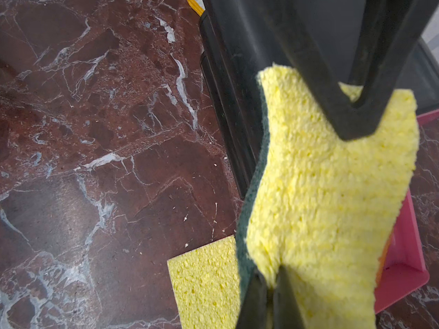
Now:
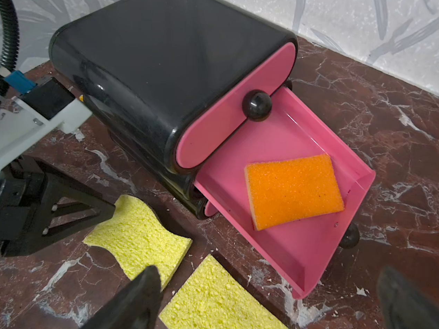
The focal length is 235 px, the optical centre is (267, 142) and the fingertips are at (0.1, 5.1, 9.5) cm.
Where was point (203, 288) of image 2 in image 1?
[214, 263]
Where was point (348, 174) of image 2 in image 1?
[396, 249]
